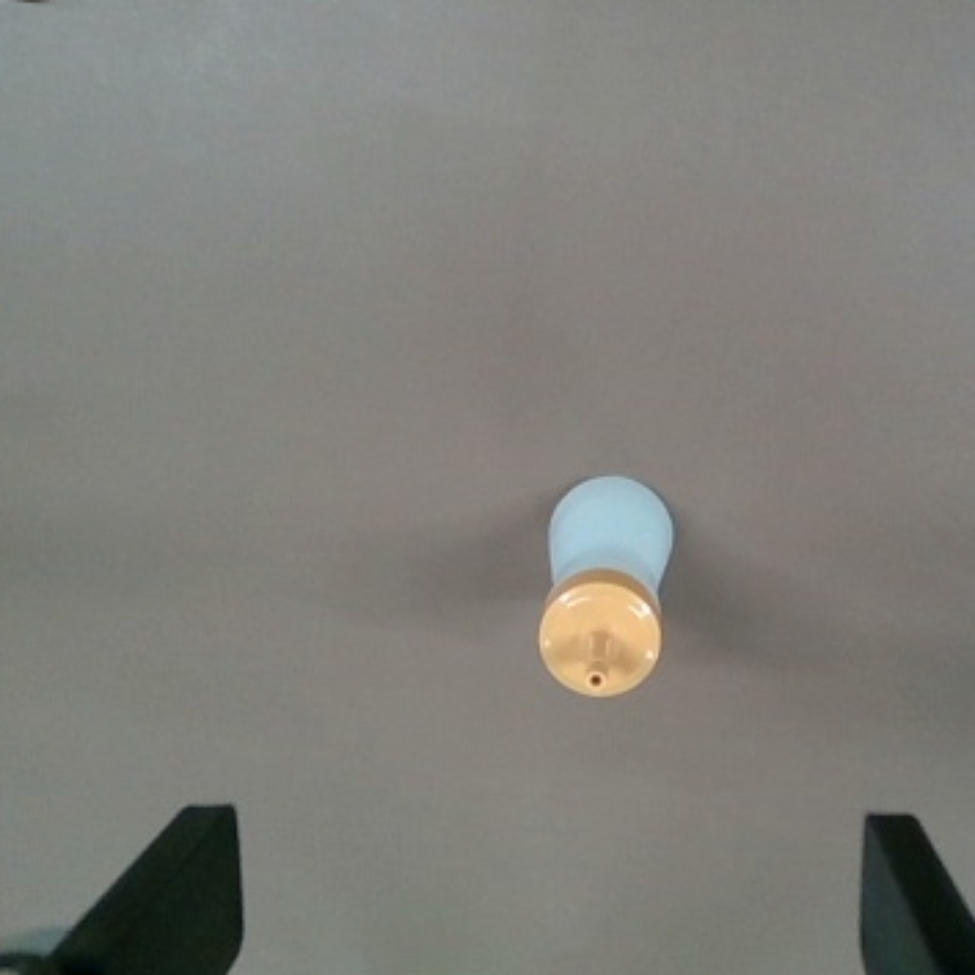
forward distance from the jaw tips along the gripper's axis to the sauce bottle seen at [604, 582] = 29.8 cm.
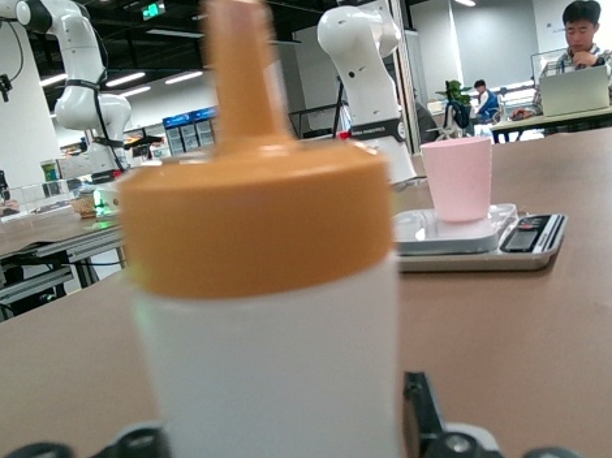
forward distance from the jaw tips along the gripper's axis to the cup = 35.7 cm.
